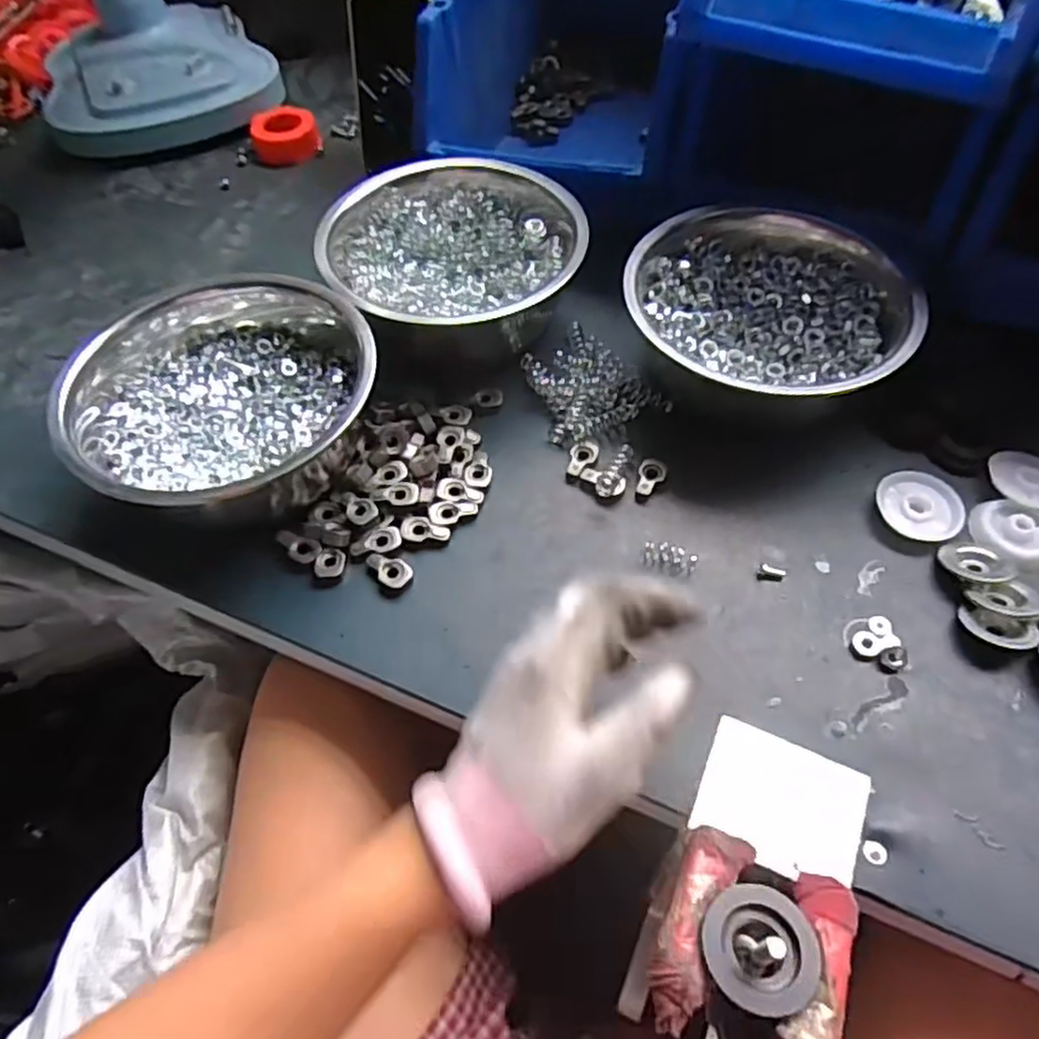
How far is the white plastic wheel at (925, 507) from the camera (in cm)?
44.5
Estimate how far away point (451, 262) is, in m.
0.492
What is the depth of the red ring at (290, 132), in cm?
69.1
